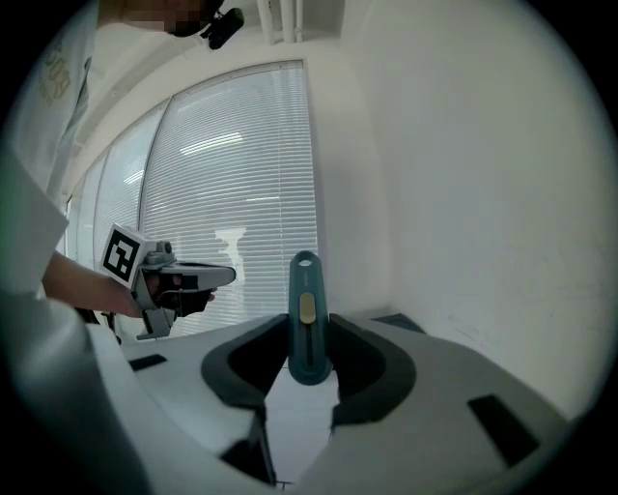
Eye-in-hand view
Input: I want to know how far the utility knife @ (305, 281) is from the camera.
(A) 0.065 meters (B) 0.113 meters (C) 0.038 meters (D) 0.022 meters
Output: B
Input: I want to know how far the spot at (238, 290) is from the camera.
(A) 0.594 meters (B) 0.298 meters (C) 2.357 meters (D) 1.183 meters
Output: A
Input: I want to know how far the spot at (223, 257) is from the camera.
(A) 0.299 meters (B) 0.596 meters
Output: B
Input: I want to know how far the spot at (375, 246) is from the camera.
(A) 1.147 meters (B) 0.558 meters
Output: B
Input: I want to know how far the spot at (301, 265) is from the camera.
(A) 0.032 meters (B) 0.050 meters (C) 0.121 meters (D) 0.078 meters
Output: C
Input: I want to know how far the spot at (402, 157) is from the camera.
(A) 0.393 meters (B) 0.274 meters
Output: A
